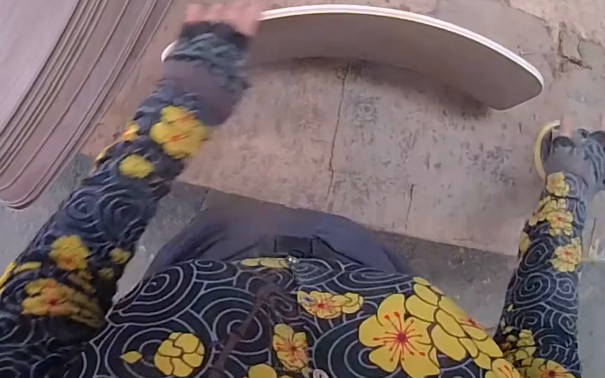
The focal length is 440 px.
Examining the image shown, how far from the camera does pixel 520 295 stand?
485 millimetres

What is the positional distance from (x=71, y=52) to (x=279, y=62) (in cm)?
32.2

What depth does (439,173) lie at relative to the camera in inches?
27.40

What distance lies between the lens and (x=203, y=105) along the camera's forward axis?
1.543 feet

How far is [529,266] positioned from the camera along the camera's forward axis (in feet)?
1.63

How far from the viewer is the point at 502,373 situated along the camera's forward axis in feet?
0.89

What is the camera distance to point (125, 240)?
1.334 ft

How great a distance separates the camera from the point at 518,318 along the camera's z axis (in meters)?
0.45

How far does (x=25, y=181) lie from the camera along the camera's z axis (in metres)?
0.56

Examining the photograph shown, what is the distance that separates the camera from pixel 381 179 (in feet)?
2.27

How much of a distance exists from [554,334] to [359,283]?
0.25 meters

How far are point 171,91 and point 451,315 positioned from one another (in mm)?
352

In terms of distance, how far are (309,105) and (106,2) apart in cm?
35.3

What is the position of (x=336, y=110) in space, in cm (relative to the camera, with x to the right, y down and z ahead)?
(5.3, -12.2, 68.8)

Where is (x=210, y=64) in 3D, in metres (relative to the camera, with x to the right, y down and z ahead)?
(-0.098, -0.133, 0.456)

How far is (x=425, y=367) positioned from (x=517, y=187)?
0.54 m

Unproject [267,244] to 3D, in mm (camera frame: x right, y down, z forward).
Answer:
(-35, 56, 445)
